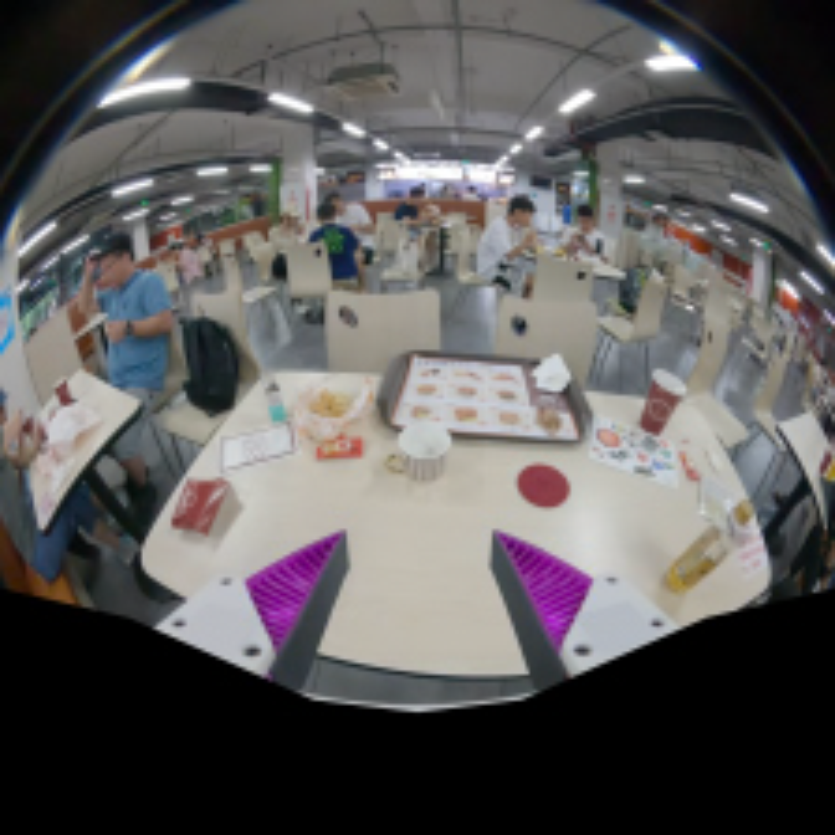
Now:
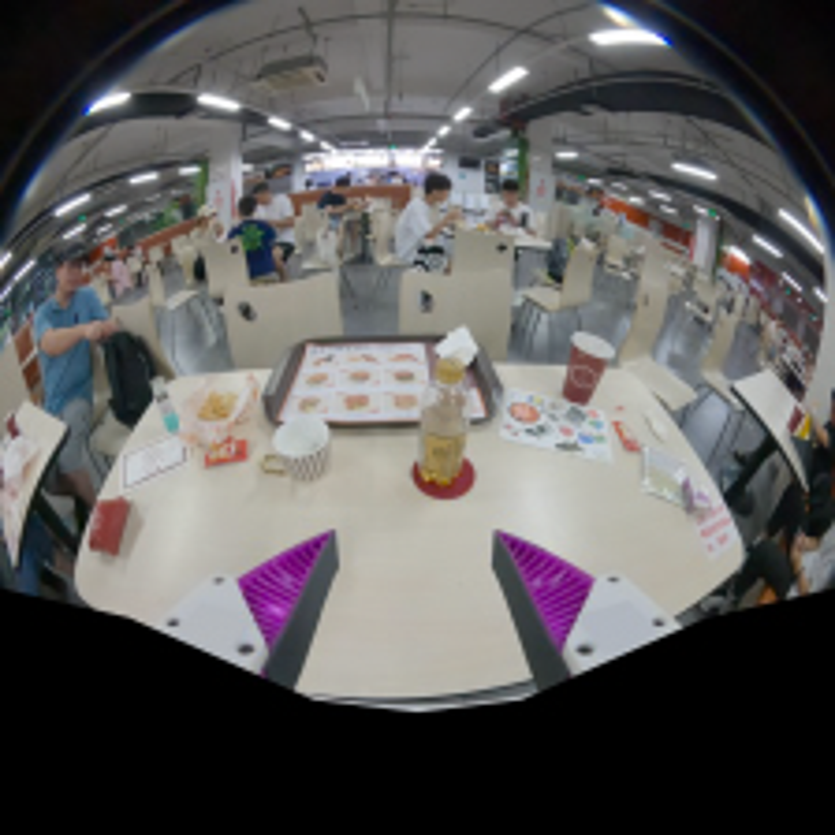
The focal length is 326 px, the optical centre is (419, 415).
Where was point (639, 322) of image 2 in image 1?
[703, 358]
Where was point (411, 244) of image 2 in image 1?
[492, 263]
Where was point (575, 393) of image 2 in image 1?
[651, 424]
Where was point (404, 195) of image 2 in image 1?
[479, 211]
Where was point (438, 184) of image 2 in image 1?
[520, 206]
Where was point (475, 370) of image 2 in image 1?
[568, 396]
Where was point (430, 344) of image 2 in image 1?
[526, 368]
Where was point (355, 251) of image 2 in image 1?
[433, 264]
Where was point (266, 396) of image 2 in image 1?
[380, 400]
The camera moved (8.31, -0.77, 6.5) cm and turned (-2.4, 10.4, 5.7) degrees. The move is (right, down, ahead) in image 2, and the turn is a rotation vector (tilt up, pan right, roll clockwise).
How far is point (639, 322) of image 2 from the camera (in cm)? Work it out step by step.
Match in image 1: (703, 358)
Lens distortion: too large to triangulate
Estimated depth ≈ 126.0 cm
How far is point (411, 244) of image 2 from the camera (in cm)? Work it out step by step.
Match in image 1: (492, 263)
Lens distortion: too large to triangulate
Estimated depth ≈ 217.4 cm
